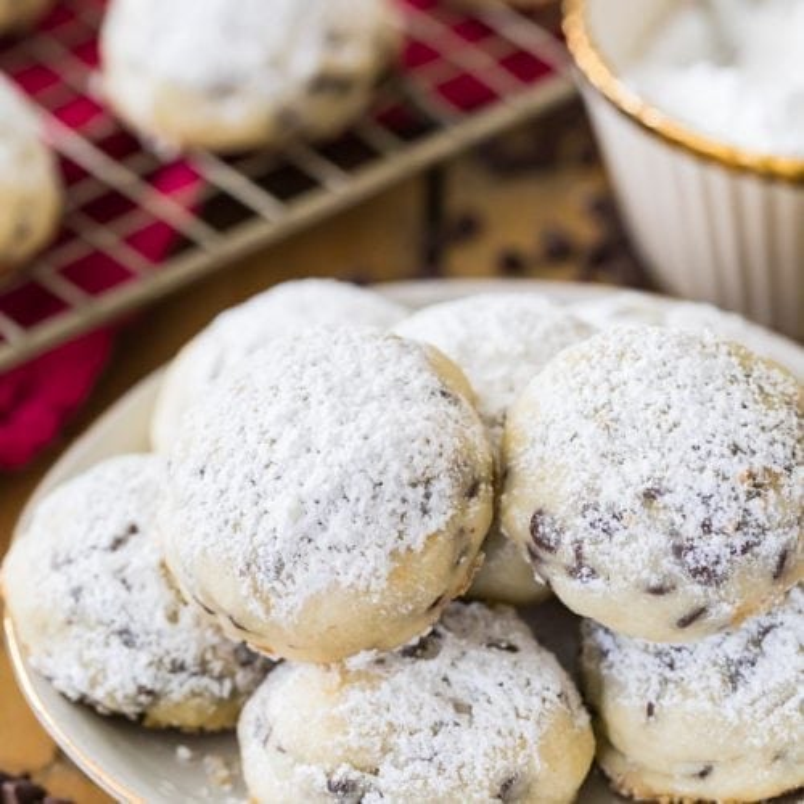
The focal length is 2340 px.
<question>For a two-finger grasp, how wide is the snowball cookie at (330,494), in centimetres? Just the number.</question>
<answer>4.2</answer>
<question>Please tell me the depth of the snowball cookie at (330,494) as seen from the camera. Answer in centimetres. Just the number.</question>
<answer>28.1</answer>
